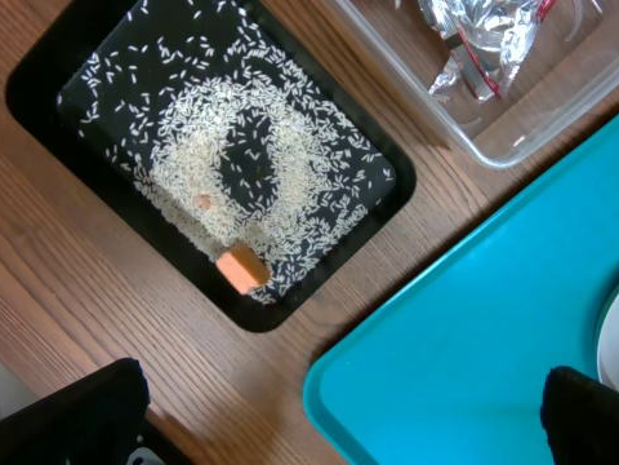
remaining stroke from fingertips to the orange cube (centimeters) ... 20.7
